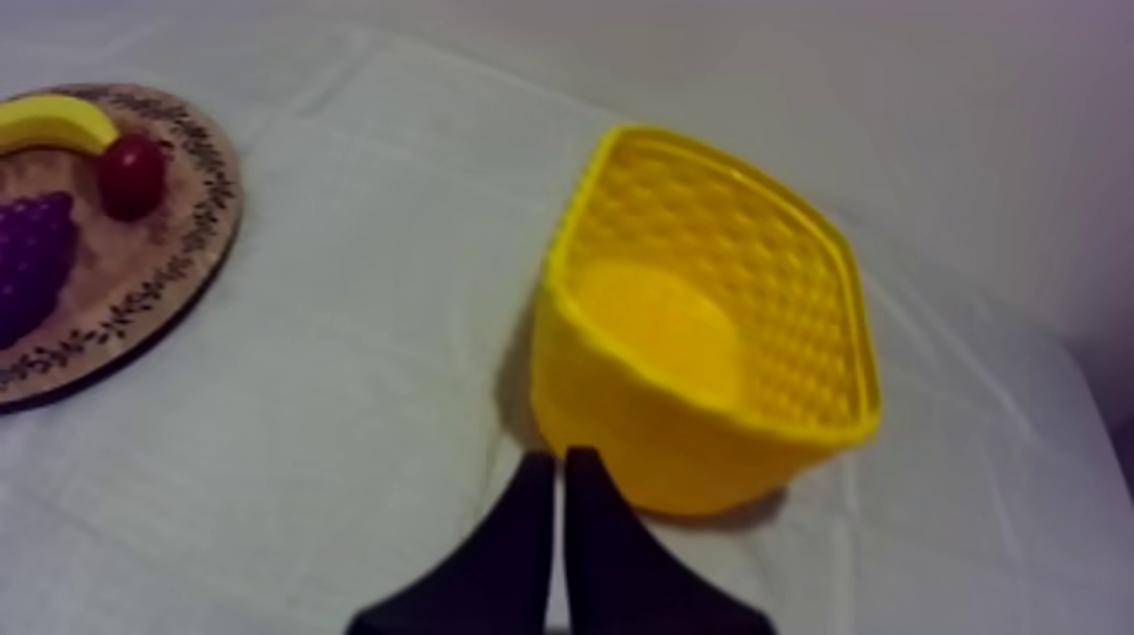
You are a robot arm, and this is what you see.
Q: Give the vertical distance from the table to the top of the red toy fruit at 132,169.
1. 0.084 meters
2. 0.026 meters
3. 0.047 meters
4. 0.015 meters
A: 3
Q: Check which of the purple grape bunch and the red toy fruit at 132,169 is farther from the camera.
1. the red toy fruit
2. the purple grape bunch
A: 1
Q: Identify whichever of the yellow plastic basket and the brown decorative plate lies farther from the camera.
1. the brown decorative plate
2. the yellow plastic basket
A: 2
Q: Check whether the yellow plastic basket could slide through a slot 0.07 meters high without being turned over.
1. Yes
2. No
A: 2
